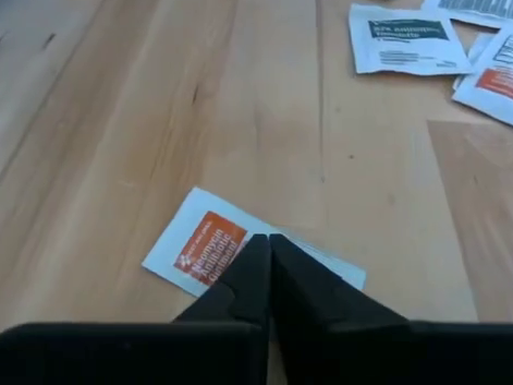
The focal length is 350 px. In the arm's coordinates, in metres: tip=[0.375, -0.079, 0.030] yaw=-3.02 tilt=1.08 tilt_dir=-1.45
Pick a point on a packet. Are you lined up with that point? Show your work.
Packet: pixel (209, 245)
Going straight down, the gripper lands at: (270, 253)
Gap right in the image ~ -0.018 m
Gap up in the image ~ -0.005 m, after correcting for the viewing angle (in raw pixels, the point is above the landing spot)
Image right, in the arm's axes = (cos(yaw), sin(yaw)) = (cos(-3.02), sin(-3.02)) = (-0.993, -0.121)
Image up, in the arm's axes = (-sin(yaw), cos(yaw)) = (0.121, -0.993)
Move = gap right * image right + gap up * image up = -0.018 * (-0.993, -0.121) + (-0.005) * (0.121, -0.993) = (0.017, 0.007) m
New position = tip + move = (0.375, -0.079) + (0.017, 0.007) = (0.392, -0.072) m
Length of the move = sqrt(0.017**2 + 0.007**2) = 0.018 m
Lined up (within 0.02 m)? 0.018 < 0.02, so yes
